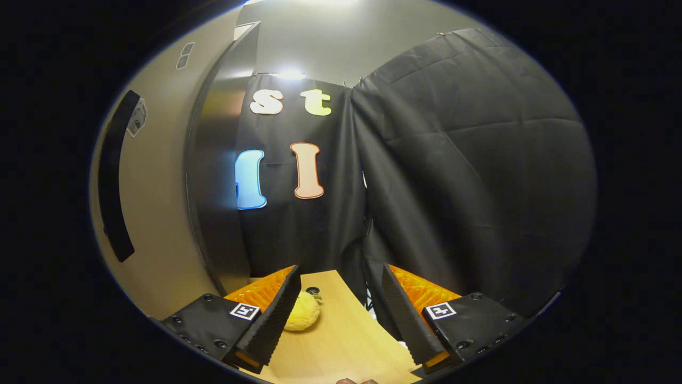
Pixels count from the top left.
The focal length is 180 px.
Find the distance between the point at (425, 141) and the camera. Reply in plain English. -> The estimated depth of the point at (425, 141) from the camera is 23.4in.
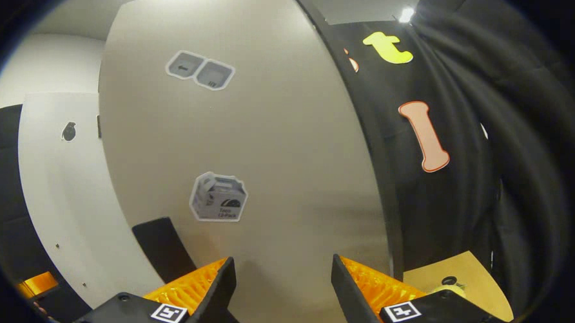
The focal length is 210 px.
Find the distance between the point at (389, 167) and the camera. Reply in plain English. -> The estimated depth of the point at (389, 167) from the camera is 8.9in.
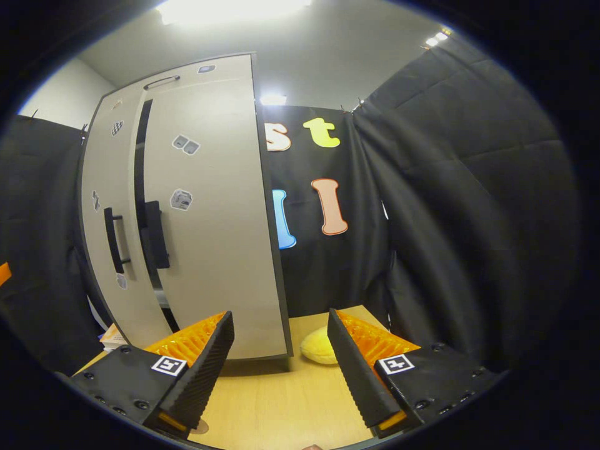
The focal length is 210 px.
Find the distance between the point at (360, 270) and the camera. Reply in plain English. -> The estimated depth of the point at (360, 270) from the camera is 40.0in.
